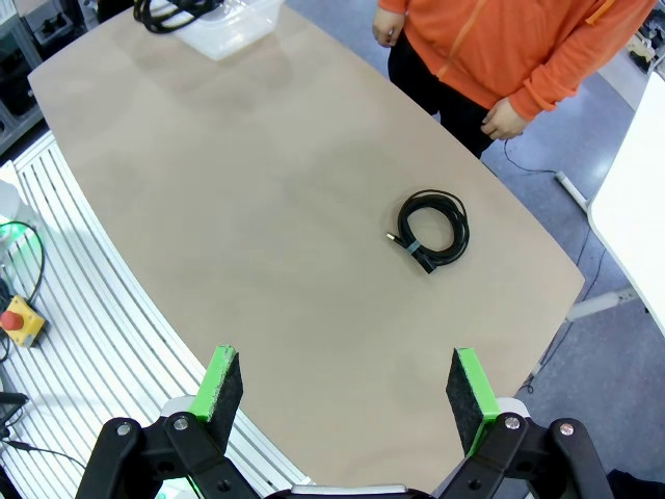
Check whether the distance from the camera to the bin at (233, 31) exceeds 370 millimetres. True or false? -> true
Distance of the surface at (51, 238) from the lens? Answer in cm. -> I'd estimate 65.5 centimetres.
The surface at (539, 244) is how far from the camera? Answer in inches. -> The camera is 25.1 inches from the surface at (539, 244).
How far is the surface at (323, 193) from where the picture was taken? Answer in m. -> About 0.605 metres from the camera.
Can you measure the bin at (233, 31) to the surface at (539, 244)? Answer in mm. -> Looks like 706 millimetres.
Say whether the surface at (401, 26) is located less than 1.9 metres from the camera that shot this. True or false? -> true
